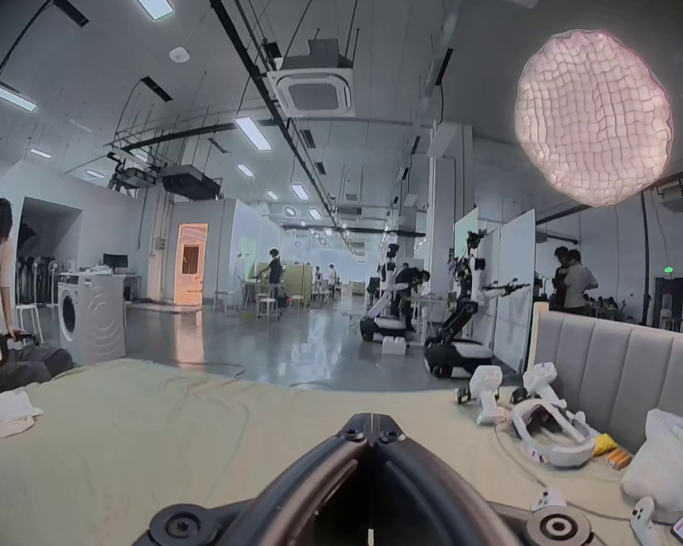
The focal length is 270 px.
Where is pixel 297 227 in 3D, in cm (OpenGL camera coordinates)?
(-123.5, 127.0, -746.2)

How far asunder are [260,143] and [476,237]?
4.052 meters

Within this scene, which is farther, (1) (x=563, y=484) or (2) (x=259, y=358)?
(2) (x=259, y=358)

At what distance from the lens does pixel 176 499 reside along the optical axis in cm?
32.8

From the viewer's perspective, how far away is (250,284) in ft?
22.379

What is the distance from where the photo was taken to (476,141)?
5.986 m

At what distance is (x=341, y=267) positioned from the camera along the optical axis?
24.426ft

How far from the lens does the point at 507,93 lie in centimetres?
387.8

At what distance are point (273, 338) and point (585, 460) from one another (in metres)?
3.974

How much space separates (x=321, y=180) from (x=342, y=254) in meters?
2.500

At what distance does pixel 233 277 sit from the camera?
676.0 cm

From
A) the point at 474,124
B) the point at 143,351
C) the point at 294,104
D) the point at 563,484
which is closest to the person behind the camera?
the point at 563,484

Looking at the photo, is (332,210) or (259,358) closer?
(259,358)

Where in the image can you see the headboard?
(661, 378)

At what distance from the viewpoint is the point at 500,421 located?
2.175ft

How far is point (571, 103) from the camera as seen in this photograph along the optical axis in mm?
767

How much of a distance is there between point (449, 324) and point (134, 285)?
754.1 centimetres

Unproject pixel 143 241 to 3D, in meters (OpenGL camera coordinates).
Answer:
(-5.367, 0.950, -6.187)
